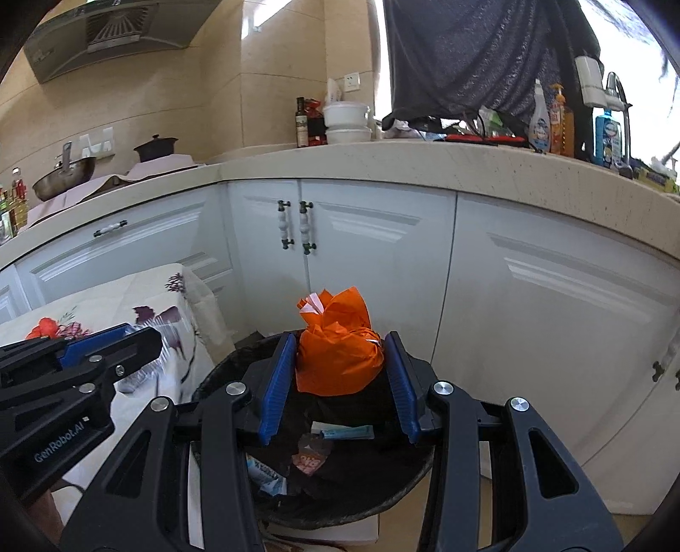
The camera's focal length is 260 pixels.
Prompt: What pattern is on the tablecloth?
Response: It has red and dark purple plant-like prints on a white background.

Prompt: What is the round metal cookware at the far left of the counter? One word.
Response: Pan

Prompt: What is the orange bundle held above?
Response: It is held above a black-lined trash bin.

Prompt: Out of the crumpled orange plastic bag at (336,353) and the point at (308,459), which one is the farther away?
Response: The point at (308,459) is further away.

